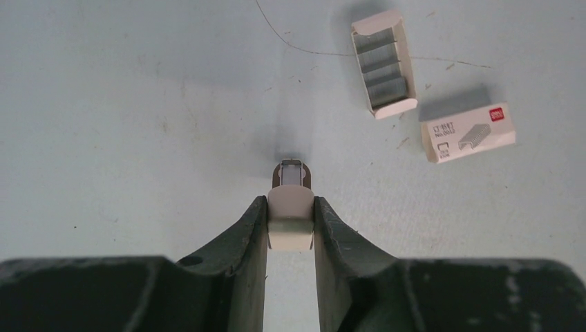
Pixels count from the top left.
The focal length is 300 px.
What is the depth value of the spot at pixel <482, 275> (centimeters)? 3.3
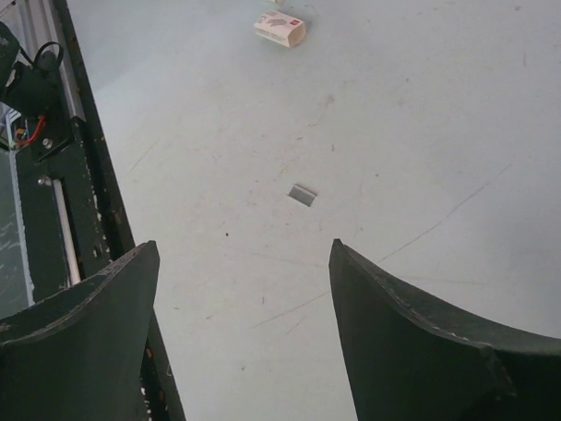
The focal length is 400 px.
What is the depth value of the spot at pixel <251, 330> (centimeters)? 36.9
